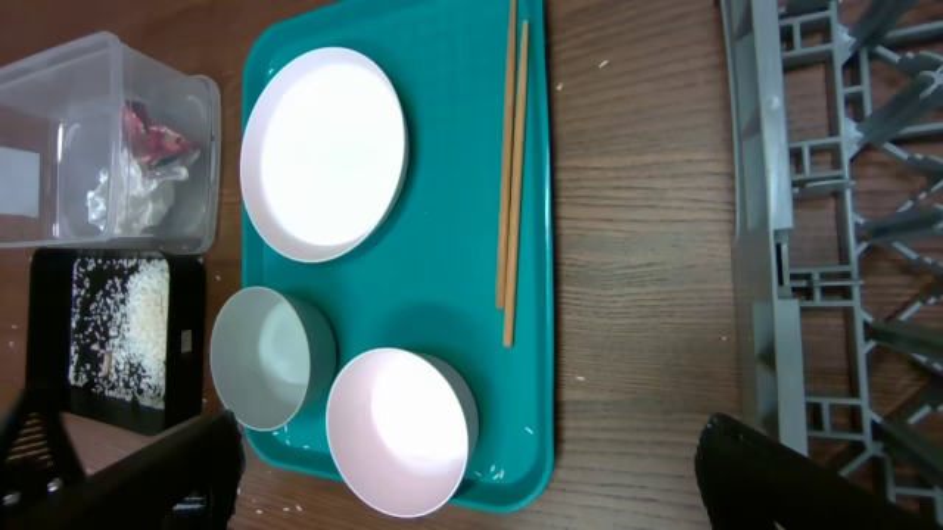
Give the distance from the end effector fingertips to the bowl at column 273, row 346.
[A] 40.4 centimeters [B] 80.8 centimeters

[A] 40.4 centimeters

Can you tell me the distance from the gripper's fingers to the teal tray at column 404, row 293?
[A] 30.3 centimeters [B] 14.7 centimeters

[A] 30.3 centimeters

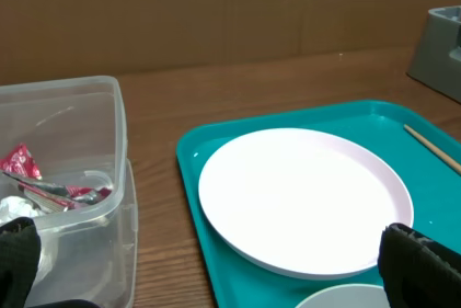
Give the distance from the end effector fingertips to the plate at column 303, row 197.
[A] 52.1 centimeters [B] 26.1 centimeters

[B] 26.1 centimeters

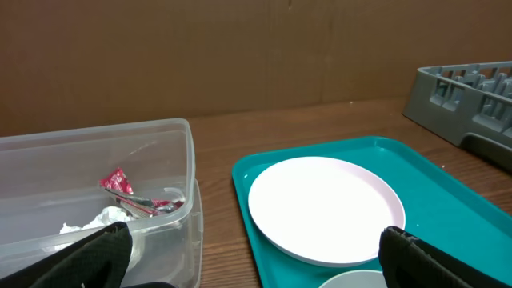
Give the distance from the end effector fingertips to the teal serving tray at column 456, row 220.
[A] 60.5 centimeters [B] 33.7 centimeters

[B] 33.7 centimeters

